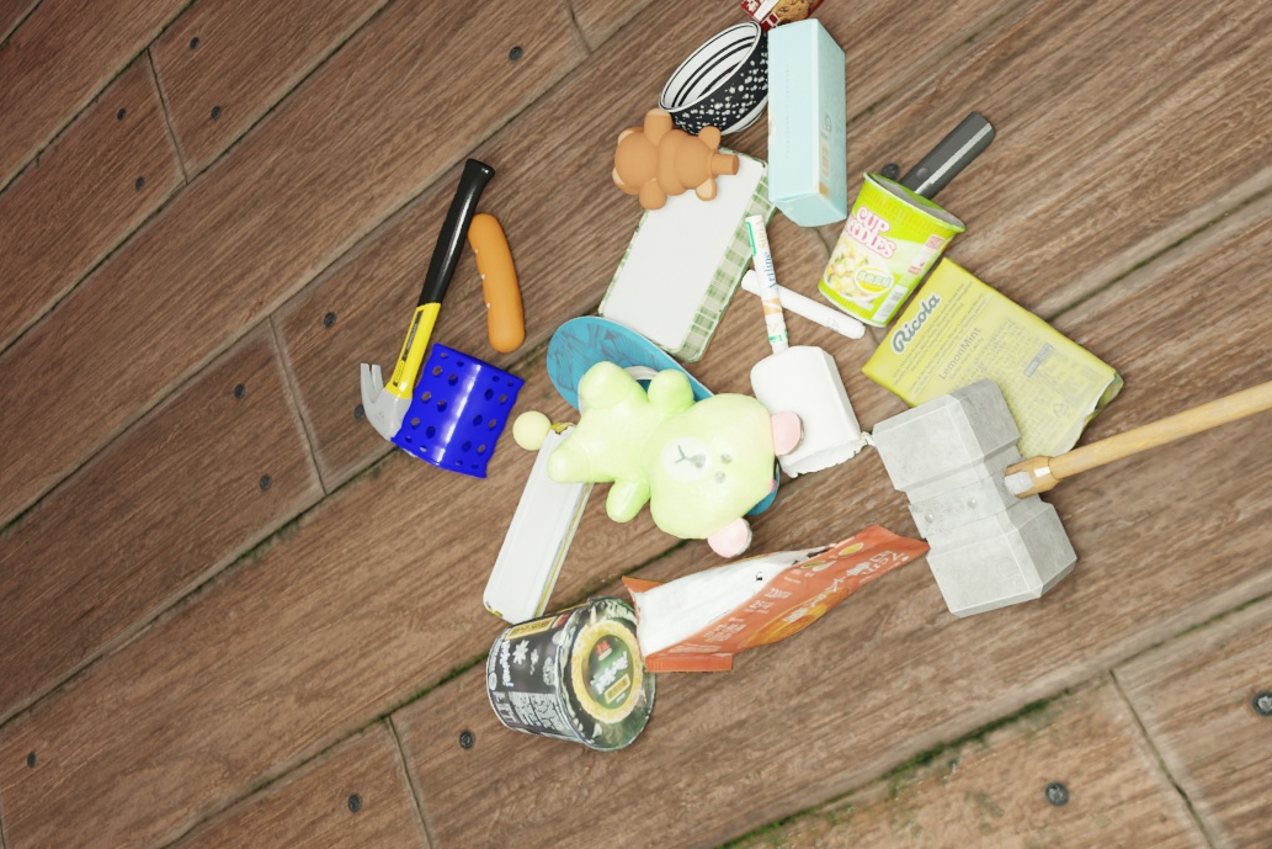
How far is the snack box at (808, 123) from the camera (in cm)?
104.7
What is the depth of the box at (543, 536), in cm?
114.6
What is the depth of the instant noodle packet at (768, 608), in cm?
93.1
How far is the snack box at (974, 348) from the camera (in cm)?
93.9
